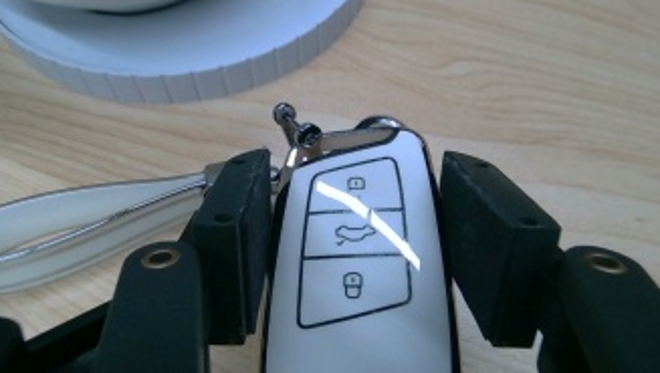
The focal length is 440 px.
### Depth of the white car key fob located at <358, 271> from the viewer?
About 7.6 cm

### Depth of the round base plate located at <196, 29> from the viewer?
About 15.9 cm

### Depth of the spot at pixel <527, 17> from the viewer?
About 18.9 cm

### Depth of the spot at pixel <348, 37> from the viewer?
About 17.9 cm

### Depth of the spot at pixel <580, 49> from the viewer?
About 18.2 cm

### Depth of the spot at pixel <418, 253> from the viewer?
About 7.7 cm

